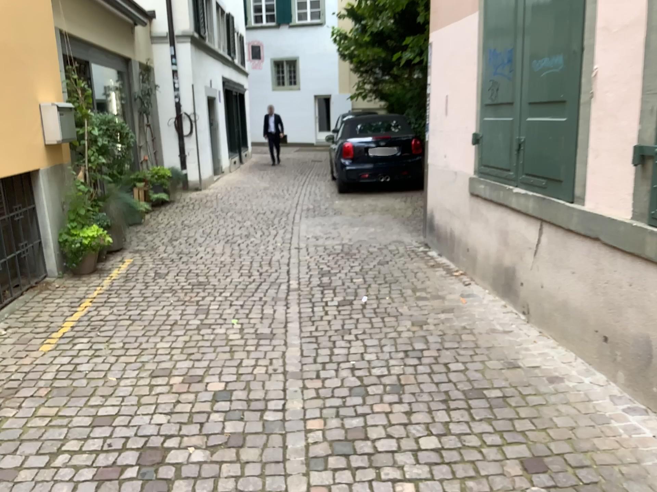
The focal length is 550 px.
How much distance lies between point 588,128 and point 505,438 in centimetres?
169

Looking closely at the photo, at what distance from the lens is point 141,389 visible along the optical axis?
2.97 m

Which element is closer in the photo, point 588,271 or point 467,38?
point 588,271

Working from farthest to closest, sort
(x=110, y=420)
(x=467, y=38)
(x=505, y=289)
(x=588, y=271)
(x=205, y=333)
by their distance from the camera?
(x=467, y=38) > (x=505, y=289) > (x=205, y=333) > (x=588, y=271) > (x=110, y=420)

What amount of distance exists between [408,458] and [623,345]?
1.25 metres

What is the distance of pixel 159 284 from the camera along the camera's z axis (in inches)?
191

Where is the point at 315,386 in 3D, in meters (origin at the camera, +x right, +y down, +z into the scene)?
(-0.04, 0.76, 2.98)

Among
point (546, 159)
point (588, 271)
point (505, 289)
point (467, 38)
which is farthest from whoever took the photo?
point (467, 38)

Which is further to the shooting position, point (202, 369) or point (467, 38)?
point (467, 38)

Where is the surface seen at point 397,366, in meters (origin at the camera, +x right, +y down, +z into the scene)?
(0.43, 0.69, 3.19)

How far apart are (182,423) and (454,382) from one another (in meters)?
1.43

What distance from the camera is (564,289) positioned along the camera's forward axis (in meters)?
3.26

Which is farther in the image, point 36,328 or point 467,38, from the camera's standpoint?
point 467,38

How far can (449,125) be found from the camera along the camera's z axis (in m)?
4.94

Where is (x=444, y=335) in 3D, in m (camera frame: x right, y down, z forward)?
(0.78, 0.58, 3.58)

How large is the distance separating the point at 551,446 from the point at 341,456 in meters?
0.91

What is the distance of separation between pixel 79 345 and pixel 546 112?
327 cm

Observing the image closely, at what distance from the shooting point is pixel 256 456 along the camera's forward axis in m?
2.39

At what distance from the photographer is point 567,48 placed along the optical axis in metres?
3.11

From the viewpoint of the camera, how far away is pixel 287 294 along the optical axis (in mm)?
4531

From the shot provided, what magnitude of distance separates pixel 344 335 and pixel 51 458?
6.10 ft

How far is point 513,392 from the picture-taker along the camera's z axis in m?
2.83

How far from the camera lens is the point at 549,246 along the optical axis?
135 inches
